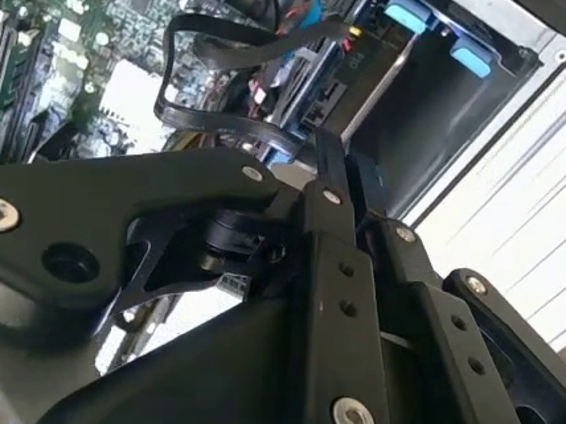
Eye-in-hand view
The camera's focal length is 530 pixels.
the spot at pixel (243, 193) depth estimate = 10.7 centimetres
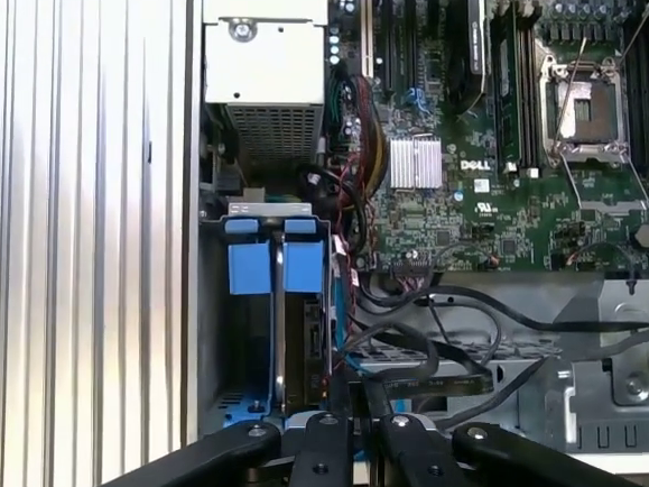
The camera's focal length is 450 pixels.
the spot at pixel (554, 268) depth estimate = 38.3 centimetres
